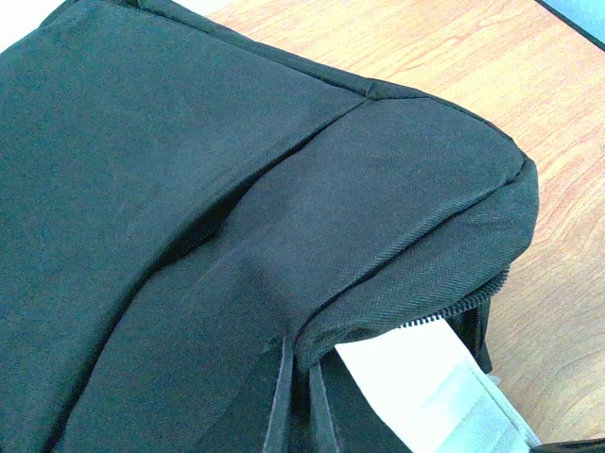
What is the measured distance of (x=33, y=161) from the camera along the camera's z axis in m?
0.26

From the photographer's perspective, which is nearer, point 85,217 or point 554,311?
point 85,217

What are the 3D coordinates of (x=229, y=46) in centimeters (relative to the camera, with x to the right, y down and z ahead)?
(-5.4, -14.1, 28.5)

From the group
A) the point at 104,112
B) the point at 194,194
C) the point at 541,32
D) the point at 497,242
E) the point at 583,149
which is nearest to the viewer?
the point at 497,242

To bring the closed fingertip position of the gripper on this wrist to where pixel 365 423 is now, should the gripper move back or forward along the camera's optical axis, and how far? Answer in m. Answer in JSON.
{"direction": "back", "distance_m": 0.039}

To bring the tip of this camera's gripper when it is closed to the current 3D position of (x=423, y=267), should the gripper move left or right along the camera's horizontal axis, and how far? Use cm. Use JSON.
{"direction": "right", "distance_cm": 3.2}

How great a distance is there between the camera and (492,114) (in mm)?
372

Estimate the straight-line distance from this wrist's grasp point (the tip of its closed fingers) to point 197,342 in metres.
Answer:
0.10

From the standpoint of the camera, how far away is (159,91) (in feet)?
0.93

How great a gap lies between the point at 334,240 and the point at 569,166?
34.0 centimetres

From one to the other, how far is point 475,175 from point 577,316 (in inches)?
10.11

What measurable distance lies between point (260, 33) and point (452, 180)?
0.38 meters

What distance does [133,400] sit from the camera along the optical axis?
175mm

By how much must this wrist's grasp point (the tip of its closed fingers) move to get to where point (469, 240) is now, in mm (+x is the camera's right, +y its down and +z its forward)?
(47, -31, 8)

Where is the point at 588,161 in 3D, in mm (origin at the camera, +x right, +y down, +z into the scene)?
(278, -64, 350)

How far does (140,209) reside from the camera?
240 millimetres

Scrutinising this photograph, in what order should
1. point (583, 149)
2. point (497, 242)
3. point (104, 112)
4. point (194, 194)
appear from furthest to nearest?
point (583, 149) > point (104, 112) > point (194, 194) > point (497, 242)

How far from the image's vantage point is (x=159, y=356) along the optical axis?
7.12 inches

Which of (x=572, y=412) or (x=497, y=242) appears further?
(x=572, y=412)

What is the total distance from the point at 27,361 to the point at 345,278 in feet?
0.69

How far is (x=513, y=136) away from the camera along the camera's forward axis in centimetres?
36.2

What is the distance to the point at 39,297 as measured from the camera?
0.23 meters

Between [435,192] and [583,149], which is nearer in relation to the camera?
[435,192]

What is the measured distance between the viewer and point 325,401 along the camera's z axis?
6.4 centimetres

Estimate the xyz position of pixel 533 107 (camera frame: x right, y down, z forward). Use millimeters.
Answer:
(241, -125, 376)

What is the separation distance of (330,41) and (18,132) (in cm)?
31.5

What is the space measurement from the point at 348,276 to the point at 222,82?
220mm
